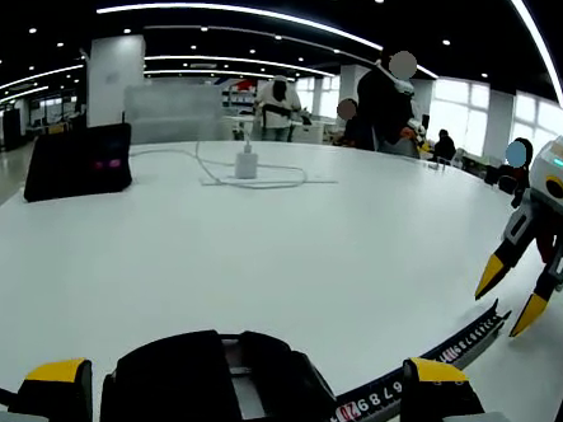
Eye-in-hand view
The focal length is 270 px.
Tell me how far into the scene the surface at (278,248) sits, measured from the camera. (in inches) A rough figure will do.
Answer:
12
Estimate how far the surface at (314,37) lies from the surface at (278,248) in the physical scene. (in inches) A rough figure will do.
Answer:
221
How far is the surface at (453,231) from the surface at (54,353) in inches? A rough figure will do.
Answer:
23
Please report the distance between the lens and the surface at (314,37). (in inches) A rough figure will do.
Answer:
181
Work out how far the surface at (453,231) is from the camera's viewpoint. (in inches) A rough figure will do.
Answer:
17
What is the distance between the camera and the surface at (130,243) in inches? A rough figure will do.
Answer:
11
In terms of depth, which comes first from the camera: the surface at (273,148) or the surface at (75,268)?
Answer:
surface at (75,268)
